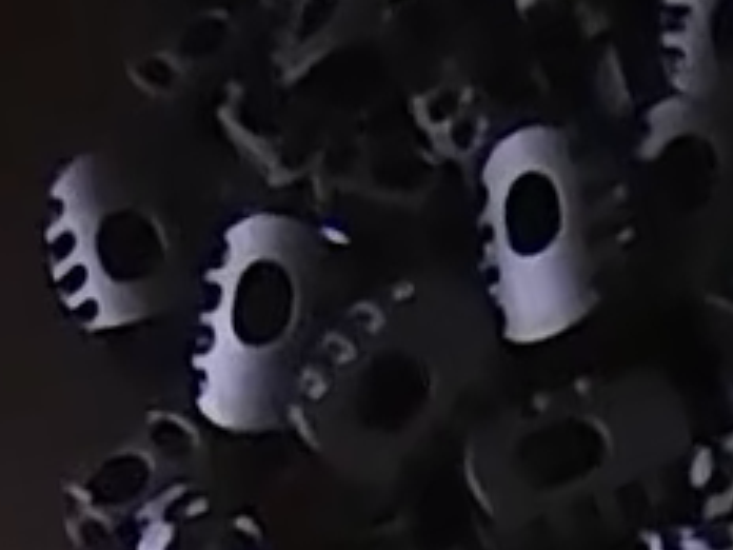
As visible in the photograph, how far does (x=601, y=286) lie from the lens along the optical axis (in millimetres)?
181

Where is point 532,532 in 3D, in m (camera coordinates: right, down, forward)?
(0.015, 0.023, 0.178)

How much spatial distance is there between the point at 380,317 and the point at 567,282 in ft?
0.060

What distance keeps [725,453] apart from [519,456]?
0.061ft

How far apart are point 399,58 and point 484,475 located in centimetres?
4.4

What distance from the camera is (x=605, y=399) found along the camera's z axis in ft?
0.594

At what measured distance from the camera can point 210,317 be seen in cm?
19.7

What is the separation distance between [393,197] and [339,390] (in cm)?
2.2

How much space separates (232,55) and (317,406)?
48mm

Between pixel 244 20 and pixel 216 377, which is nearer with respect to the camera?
pixel 216 377

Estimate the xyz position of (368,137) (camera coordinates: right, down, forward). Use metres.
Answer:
(0.000, -0.014, 0.199)

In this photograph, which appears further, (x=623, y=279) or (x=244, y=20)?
(x=244, y=20)

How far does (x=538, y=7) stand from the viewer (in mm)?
196

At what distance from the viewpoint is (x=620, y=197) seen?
184mm

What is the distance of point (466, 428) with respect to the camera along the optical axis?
18.4 centimetres

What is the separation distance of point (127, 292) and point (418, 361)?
0.108ft

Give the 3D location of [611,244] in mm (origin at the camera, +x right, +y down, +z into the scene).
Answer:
(23, -3, 182)

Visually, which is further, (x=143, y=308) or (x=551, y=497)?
(x=143, y=308)

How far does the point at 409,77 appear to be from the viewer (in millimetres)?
198

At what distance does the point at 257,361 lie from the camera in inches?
7.64

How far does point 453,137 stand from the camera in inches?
7.74
